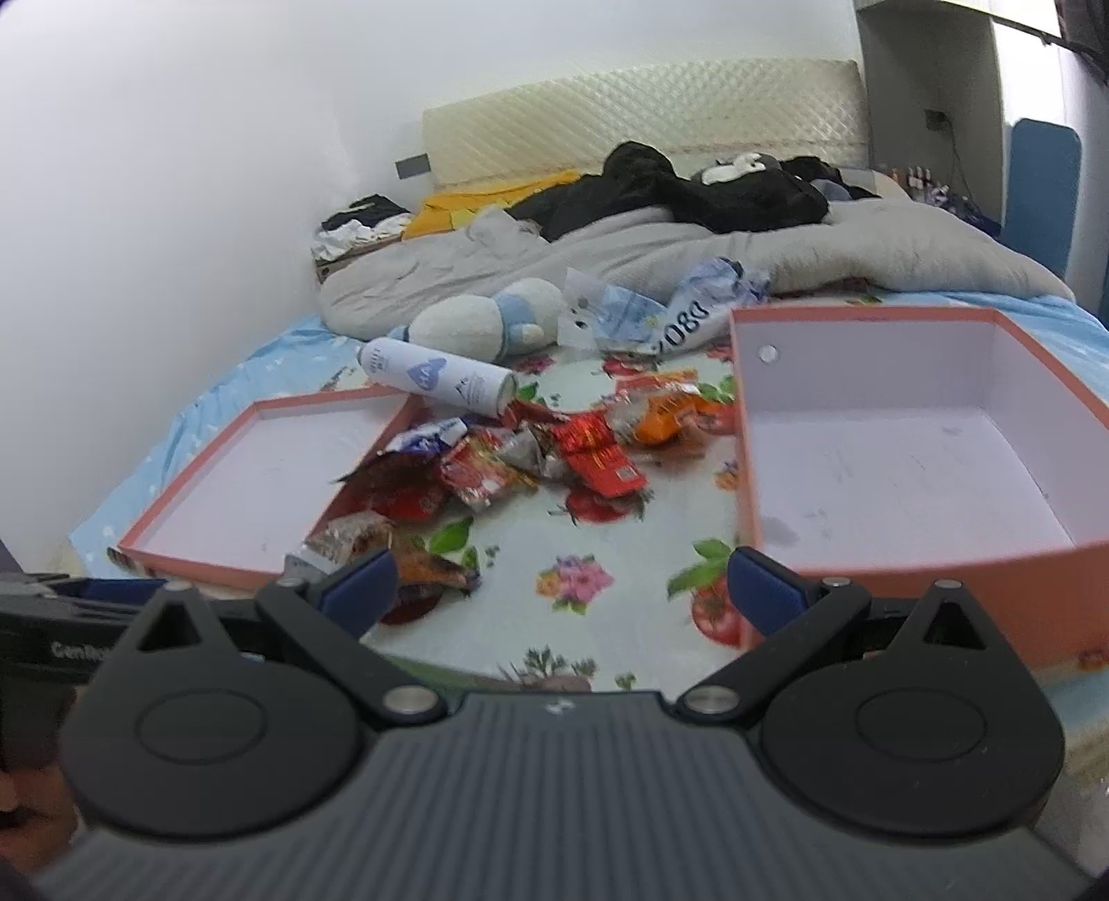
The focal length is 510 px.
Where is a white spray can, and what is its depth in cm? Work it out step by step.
Location: (437, 375)
Edges: (430, 397), (443, 352)
Size in pixels = sqrt((443 - 430)^2 + (397 - 352)^2) = 47 px
Real size: about 5.5 cm
Distance = focal length * real size / size in pixels = 510 * 5.5 / 47 = 59.7 cm
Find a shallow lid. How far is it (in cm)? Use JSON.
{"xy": [257, 479], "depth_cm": 58.0}
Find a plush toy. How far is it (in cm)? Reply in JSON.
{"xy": [479, 319], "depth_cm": 65.7}
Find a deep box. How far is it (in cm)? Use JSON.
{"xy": [936, 451], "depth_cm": 40.2}
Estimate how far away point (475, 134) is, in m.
1.872
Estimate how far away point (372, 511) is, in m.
0.471
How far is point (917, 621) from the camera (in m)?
0.065
